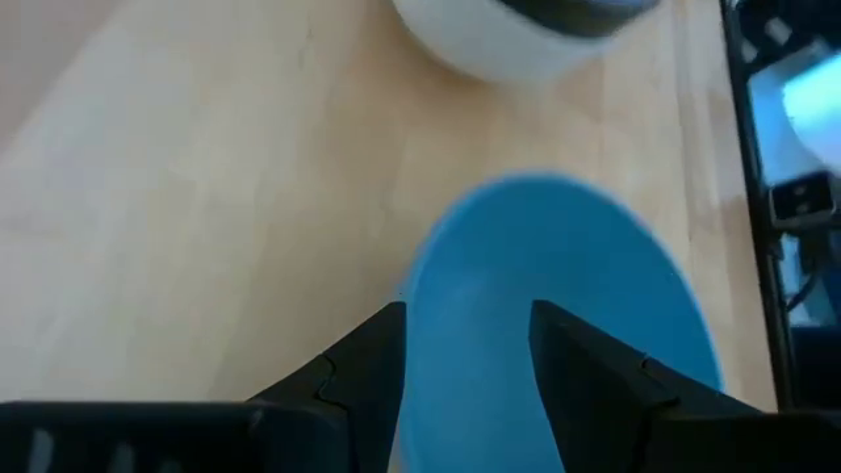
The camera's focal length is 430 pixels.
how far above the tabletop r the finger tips The tips are 0.09 m up.
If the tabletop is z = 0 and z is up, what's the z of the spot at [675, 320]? It's 0.06 m up.
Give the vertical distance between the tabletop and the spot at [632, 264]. Its height is 0.06 m.
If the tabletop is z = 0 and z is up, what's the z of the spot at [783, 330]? Its height is 0.02 m.
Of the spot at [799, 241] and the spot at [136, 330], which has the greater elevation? It's the spot at [799, 241].
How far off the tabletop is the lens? It's 0.19 m up.
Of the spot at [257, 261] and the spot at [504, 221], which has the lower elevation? It's the spot at [257, 261].
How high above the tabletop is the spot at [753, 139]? It's 0.02 m up.
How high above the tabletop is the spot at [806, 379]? It's 0.02 m up.
